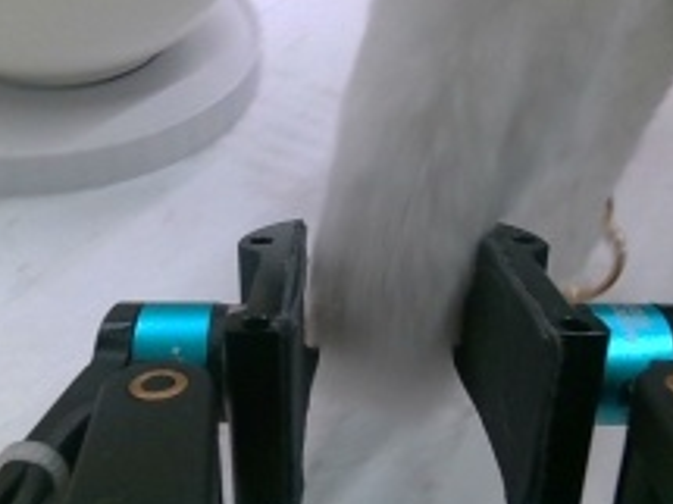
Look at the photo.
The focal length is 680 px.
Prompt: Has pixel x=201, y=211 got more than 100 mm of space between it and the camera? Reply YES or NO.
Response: YES.

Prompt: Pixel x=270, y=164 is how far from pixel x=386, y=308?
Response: 135 mm.

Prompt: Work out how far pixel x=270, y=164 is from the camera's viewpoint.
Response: 239 mm.

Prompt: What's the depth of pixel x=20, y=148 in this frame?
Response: 207 mm.

